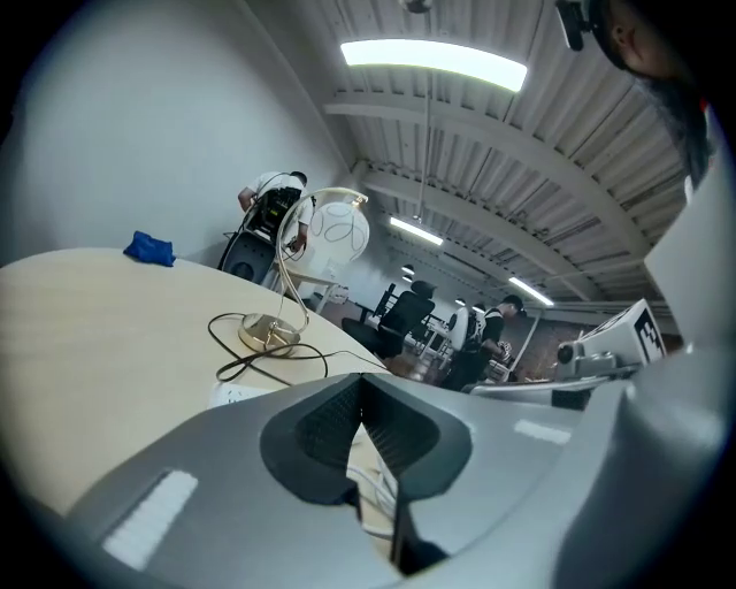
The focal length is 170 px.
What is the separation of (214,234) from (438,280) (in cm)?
447.0

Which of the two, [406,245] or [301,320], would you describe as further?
[406,245]

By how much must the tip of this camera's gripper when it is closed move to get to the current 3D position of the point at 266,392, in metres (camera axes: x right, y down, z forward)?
(-0.142, 0.082, 0.087)

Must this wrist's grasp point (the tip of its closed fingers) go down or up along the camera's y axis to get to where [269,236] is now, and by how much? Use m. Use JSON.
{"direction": "up", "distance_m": 0.450}

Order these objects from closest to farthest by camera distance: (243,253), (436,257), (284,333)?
(284,333)
(243,253)
(436,257)

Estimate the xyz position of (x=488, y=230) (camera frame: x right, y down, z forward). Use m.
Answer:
(1.972, -0.999, 2.362)

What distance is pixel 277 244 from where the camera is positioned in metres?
0.358

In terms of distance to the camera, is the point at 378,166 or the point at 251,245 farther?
the point at 378,166

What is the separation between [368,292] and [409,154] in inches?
125.05

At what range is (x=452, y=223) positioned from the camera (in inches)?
127.26

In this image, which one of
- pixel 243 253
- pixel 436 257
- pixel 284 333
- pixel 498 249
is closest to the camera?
pixel 284 333

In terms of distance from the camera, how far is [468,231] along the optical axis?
3.180m

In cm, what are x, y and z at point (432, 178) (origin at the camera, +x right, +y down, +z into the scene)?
(108.3, -182.5, 238.5)

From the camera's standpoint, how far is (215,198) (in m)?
1.187

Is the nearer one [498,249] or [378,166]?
[378,166]

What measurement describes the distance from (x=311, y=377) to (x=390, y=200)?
3.991m

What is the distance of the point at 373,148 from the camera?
2.315 meters

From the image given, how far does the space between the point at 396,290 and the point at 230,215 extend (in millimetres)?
3793

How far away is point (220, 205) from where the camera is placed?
1264 mm

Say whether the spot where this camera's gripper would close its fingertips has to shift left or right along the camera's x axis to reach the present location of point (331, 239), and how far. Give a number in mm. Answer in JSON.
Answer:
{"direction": "left", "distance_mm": 69}

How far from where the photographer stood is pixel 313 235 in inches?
12.25

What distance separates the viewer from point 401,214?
12.788 ft

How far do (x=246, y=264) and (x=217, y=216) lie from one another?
2.754 feet

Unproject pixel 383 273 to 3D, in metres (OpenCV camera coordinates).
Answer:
(0.471, -0.506, 4.441)

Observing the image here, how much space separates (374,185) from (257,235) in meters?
2.501

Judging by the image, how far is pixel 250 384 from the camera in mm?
222

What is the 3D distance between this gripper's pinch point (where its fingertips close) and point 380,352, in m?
1.461
